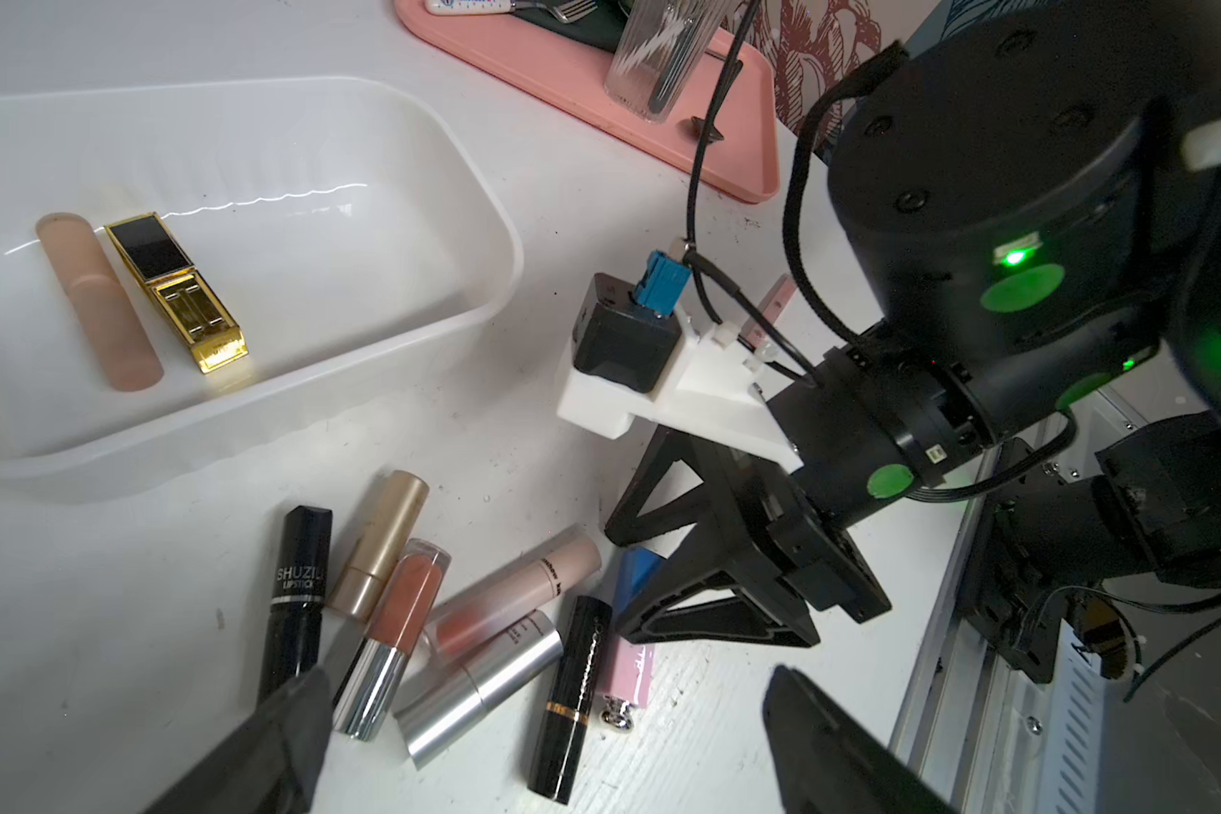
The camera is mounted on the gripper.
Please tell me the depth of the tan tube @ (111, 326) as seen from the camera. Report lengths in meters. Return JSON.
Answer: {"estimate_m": 0.217}
